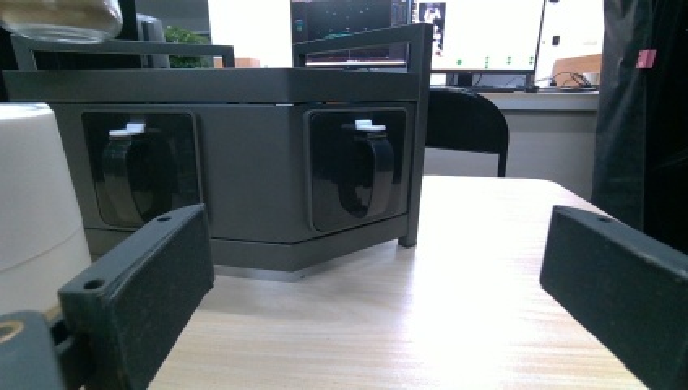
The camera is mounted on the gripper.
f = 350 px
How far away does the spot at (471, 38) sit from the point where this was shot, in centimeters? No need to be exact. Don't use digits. One hundred seventy centimetres.
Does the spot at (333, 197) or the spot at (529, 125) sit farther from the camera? The spot at (529, 125).
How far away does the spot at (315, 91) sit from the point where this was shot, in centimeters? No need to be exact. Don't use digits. Twenty centimetres.
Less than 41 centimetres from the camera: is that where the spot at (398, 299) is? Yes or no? Yes.
